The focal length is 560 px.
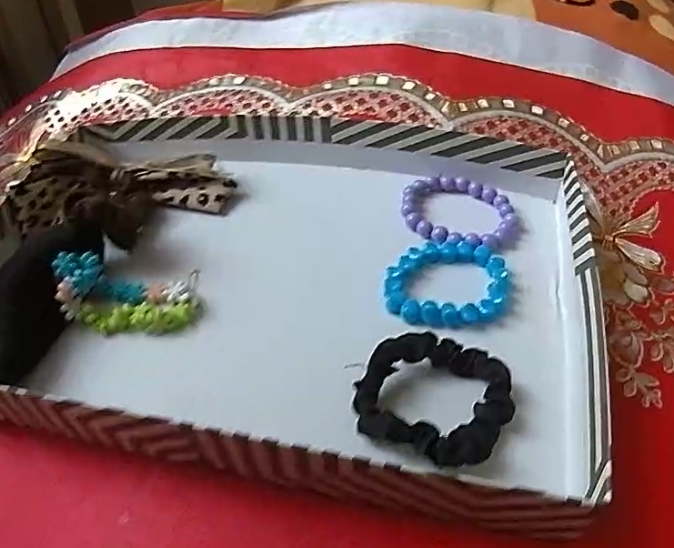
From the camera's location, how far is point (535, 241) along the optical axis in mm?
305

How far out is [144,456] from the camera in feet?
0.697

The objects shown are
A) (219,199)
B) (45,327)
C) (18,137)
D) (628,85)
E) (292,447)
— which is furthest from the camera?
(18,137)

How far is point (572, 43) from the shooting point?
377mm

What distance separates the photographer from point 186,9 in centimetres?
46.7

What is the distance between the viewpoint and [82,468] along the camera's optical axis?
209mm

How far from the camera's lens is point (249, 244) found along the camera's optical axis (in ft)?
1.007

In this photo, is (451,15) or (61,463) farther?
(451,15)

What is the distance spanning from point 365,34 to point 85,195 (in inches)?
9.70

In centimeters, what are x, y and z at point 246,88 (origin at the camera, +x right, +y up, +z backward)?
(-6.2, 14.2, -40.2)

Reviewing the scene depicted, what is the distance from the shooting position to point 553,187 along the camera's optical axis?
0.329 metres

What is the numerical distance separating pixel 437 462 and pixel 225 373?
0.101 meters

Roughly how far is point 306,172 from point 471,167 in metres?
0.102

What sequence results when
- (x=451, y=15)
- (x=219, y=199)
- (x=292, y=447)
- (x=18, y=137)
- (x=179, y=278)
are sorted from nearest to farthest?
(x=292, y=447), (x=179, y=278), (x=219, y=199), (x=451, y=15), (x=18, y=137)

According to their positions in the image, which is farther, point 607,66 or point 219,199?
point 607,66

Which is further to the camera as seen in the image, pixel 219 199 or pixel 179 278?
pixel 219 199

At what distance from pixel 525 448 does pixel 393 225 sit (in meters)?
0.148

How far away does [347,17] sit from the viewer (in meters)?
0.423

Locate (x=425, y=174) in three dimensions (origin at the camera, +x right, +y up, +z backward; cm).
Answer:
(5.5, 6.4, -34.8)

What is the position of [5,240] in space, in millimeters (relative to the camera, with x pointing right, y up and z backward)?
(-200, 33, -306)

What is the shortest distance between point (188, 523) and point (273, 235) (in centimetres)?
16.9

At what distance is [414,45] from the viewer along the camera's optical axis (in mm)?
396

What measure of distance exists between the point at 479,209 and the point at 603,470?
0.189 m
